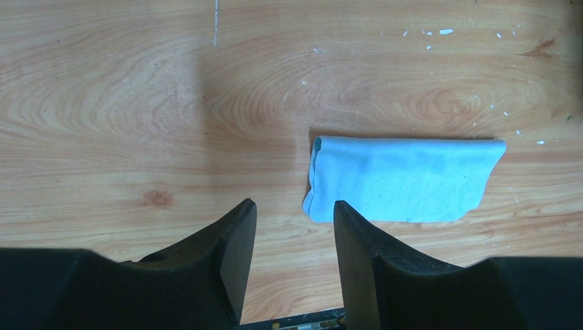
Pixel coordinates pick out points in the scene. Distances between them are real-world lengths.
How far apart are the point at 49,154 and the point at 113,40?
0.070m

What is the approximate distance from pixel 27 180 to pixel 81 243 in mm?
46

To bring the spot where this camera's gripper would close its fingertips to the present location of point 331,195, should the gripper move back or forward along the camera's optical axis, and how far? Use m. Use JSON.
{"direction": "forward", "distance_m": 0.049}

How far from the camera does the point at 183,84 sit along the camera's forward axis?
0.156m

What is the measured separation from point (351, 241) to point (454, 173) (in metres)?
0.149

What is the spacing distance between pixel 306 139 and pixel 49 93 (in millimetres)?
135

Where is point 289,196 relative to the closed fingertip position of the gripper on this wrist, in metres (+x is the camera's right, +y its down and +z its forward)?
(-0.004, 0.000, 0.045)

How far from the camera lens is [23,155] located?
0.498ft

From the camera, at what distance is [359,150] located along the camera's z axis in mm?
182

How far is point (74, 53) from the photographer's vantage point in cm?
14.0

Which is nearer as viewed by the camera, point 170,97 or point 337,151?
point 170,97

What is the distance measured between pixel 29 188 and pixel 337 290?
213mm

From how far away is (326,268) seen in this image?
0.225 meters

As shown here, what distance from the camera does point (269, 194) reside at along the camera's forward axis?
0.628 feet

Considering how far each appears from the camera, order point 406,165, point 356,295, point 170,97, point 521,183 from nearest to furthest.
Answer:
point 356,295 < point 170,97 < point 406,165 < point 521,183

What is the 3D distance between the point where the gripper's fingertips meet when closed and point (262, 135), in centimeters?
5.0

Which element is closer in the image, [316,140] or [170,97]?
[170,97]

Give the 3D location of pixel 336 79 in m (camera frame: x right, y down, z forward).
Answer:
(0.023, -0.051, 0.172)

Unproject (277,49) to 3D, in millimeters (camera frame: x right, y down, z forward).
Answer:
(-10, -64, 159)

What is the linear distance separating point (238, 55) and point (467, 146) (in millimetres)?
161

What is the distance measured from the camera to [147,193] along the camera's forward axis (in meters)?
0.174

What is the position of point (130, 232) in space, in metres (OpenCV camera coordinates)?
(-0.102, 0.039, 0.181)

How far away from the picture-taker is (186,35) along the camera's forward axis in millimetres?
147

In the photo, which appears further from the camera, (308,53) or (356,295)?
(308,53)

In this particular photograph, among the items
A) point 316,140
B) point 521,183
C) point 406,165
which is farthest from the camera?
point 521,183

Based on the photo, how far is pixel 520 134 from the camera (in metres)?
0.217

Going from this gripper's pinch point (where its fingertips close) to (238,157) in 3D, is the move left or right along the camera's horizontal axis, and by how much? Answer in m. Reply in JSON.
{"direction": "left", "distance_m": 0.034}
